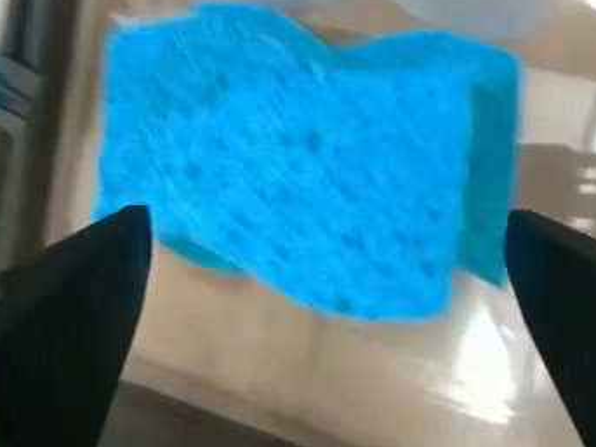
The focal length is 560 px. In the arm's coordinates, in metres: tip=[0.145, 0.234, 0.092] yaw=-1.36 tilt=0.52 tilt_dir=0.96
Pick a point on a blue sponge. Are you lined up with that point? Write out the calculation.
Blue sponge: at (303, 153)
Where the gripper would land: (387, 215)
Gap right in the image: about -0.022 m
Gap up in the image: about 0.016 m
Image right, in the arm's axes = (cos(yaw), sin(yaw)) = (cos(-1.36), sin(-1.36)) = (0.209, -0.978)
Image up, in the arm's axes = (-sin(yaw), cos(yaw)) = (0.978, 0.209)
Move = gap right * image right + gap up * image up = -0.022 * (0.209, -0.978) + 0.016 * (0.978, 0.209) = (0.011, 0.025) m
Target = tip + move = (0.145, 0.234) + (0.011, 0.025) = (0.156, 0.259) m
Length of the move = sqrt(0.011^2 + 0.025^2) = 0.027 m
Lined up (within 0.02 m)? 0.027 >= 0.02, so no
